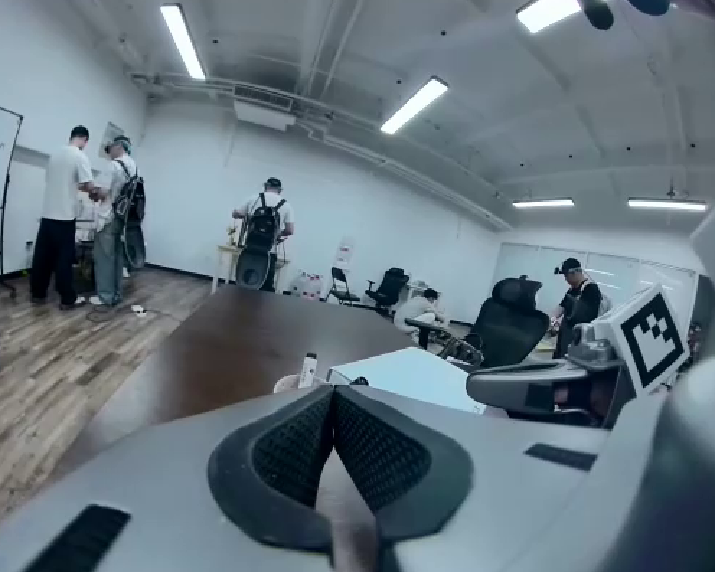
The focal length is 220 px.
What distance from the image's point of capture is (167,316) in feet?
5.61

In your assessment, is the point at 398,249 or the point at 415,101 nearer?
the point at 415,101

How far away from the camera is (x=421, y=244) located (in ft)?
14.84

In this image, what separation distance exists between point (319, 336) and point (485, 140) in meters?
4.53

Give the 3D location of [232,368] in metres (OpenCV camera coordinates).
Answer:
(-0.242, 0.166, 0.375)

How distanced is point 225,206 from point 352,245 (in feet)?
7.74

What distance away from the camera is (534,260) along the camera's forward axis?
4.31 m

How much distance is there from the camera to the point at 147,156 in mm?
2398

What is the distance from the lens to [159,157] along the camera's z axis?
2.50 metres

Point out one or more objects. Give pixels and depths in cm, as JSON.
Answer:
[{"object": "holder", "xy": [297, 379], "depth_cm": 26.9}]

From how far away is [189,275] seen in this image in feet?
10.39

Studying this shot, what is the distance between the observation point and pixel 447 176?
14.039ft

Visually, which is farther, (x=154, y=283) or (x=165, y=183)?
(x=165, y=183)

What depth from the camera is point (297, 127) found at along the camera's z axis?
3265mm

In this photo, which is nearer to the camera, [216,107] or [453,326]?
[216,107]

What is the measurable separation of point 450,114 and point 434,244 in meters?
2.56

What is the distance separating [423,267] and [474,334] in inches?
139.50

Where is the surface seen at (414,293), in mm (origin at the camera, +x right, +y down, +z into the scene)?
(1140, 147, 4336)
